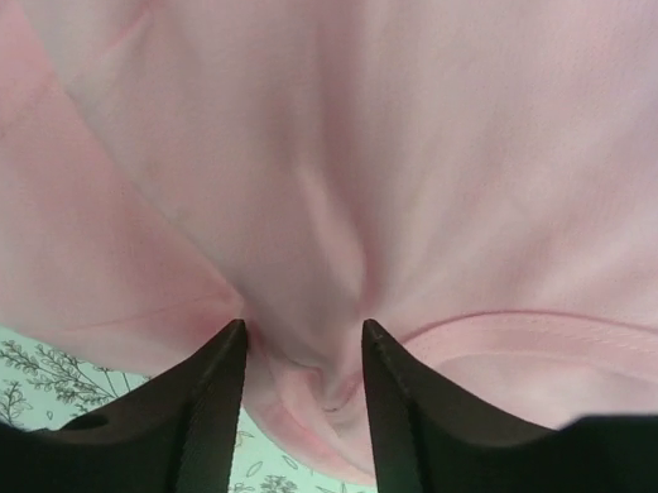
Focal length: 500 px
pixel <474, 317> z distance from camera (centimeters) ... 18
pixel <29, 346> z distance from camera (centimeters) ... 20
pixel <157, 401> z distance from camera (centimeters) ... 8
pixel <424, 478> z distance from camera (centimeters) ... 7
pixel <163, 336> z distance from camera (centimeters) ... 17
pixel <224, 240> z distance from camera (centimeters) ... 17
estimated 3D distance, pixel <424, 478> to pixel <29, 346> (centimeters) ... 19
